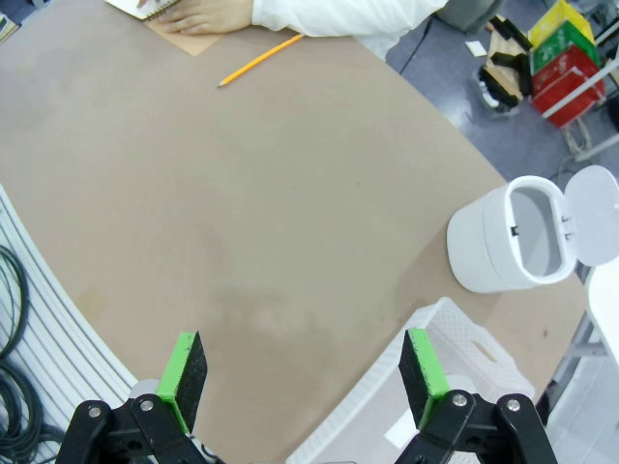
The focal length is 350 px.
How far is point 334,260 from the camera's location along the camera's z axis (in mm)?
449

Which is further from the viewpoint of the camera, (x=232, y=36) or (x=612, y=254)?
(x=232, y=36)

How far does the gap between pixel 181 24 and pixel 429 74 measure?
1545mm

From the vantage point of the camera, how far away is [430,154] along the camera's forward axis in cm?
50.9

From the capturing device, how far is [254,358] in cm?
40.7

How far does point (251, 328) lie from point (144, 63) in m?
0.432

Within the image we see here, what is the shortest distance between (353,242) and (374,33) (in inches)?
14.32

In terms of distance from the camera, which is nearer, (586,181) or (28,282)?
(586,181)

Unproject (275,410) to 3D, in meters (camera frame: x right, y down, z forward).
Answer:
(-0.044, 0.210, 0.397)

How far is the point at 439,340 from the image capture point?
0.443m

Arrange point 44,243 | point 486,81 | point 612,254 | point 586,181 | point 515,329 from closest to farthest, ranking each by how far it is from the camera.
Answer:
point 612,254 < point 586,181 < point 44,243 < point 515,329 < point 486,81

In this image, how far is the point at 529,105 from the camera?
1759mm

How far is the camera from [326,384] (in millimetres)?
414

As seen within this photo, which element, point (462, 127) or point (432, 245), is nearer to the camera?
point (432, 245)

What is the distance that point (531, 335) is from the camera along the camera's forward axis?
47.7cm

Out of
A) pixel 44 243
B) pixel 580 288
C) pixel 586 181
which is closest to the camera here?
pixel 586 181

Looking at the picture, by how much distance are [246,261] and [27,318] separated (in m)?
0.454

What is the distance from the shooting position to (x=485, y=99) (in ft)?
5.220

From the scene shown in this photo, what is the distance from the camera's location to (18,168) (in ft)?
1.297

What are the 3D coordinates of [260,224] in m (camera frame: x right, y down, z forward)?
(-0.063, -0.019, 0.442)

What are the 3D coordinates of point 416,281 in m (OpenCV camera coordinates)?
(0.143, 0.057, 0.461)

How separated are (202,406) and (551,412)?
1.827 metres

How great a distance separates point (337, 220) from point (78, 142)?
0.392 m
